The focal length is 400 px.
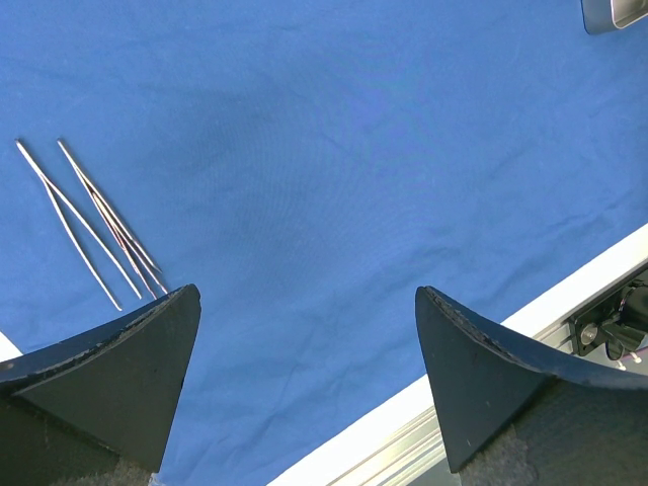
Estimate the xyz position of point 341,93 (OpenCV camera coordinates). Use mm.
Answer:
(16, -127, 329)

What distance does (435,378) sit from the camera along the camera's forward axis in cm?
12.5

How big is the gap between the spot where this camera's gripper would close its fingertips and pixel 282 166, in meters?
0.198

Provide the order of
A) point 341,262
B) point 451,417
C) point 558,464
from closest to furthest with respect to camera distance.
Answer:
point 558,464
point 451,417
point 341,262

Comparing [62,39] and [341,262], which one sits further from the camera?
[341,262]

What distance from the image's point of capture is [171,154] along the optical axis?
295mm

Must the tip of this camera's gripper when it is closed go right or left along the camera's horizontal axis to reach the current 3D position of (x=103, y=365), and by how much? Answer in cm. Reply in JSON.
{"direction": "left", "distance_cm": 4.2}

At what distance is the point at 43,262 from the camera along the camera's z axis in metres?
0.280

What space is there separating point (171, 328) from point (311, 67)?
0.260 meters

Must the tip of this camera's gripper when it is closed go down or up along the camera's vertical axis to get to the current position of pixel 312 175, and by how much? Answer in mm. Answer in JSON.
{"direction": "up", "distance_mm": 78}

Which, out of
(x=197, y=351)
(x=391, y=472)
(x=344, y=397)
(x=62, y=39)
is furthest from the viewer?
(x=391, y=472)

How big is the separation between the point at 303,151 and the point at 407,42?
131 millimetres

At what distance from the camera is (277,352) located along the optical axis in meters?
0.366

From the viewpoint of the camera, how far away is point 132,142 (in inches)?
11.17

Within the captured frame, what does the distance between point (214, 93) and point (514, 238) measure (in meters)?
0.340

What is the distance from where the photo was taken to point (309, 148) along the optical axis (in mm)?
330

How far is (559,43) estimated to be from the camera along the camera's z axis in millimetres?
391

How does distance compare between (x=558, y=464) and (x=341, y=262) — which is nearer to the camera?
(x=558, y=464)

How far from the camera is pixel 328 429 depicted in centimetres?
41.3

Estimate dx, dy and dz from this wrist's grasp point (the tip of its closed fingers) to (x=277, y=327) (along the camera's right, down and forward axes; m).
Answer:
(-0.035, 0.055, 0.210)

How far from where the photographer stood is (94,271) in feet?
0.959

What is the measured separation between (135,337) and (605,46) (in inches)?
20.51

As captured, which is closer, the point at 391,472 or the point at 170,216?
the point at 170,216

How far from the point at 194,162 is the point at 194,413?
0.218 metres

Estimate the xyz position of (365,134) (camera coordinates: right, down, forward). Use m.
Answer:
(0.037, -0.098, 0.345)

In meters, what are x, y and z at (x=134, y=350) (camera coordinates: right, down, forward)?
(-0.047, 0.026, 0.098)

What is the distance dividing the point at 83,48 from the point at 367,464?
1.562 feet
